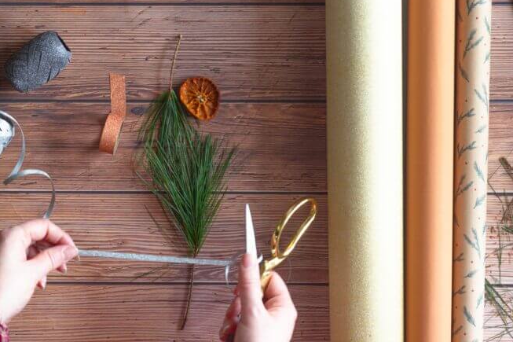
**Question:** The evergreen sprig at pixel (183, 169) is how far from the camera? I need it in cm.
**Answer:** 88.6 cm

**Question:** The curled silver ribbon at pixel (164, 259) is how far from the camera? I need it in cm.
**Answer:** 83.3 cm

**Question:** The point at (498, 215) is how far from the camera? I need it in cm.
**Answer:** 89.1 cm

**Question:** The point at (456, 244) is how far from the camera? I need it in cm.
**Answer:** 83.9 cm

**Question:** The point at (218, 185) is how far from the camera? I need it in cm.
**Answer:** 89.5 cm

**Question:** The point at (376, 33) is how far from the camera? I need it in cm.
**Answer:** 80.3 cm

